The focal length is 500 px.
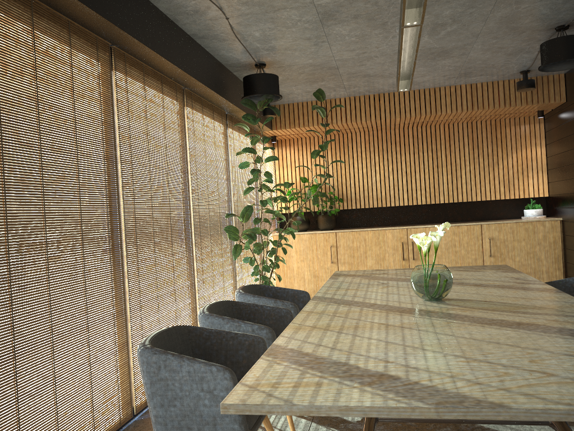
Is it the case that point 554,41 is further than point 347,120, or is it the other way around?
point 347,120

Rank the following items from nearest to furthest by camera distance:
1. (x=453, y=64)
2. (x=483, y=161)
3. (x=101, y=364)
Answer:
(x=101, y=364)
(x=453, y=64)
(x=483, y=161)

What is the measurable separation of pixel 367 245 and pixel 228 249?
2888mm

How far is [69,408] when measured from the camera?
3.27 m

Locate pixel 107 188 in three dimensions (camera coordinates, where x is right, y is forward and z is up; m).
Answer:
(-1.45, 4.02, 0.22)

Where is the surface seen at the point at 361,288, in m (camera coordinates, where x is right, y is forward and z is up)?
(0.64, 4.27, -0.62)

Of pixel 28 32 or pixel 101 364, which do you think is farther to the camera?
pixel 101 364

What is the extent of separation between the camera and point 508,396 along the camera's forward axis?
5.57 feet

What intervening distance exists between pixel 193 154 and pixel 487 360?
4.23m

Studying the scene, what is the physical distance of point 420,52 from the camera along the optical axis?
613 cm

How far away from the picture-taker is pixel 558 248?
8141mm

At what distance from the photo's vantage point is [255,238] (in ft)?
20.7

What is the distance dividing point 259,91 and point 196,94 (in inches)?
30.0

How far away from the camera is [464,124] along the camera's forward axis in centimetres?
898

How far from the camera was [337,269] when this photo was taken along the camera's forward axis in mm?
8871

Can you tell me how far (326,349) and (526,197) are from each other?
7607 mm

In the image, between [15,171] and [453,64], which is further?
[453,64]

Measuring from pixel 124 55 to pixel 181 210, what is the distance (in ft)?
5.89

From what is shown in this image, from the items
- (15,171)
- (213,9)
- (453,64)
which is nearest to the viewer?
(15,171)

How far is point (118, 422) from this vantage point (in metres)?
3.83

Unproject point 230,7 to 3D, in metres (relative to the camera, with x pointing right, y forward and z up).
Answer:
(-0.51, 4.49, 1.88)

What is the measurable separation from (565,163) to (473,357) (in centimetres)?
685

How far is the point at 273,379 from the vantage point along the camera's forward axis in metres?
2.02
